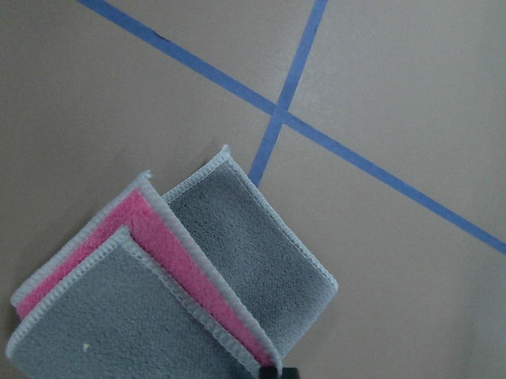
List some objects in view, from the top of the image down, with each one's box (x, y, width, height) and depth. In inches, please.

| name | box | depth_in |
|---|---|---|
| gray cloth | [164, 148, 174, 208] | 9.6 |
| pink cloth | [17, 190, 256, 176] | 7.9 |
| gray cloth | [7, 239, 245, 140] | 7.5 |

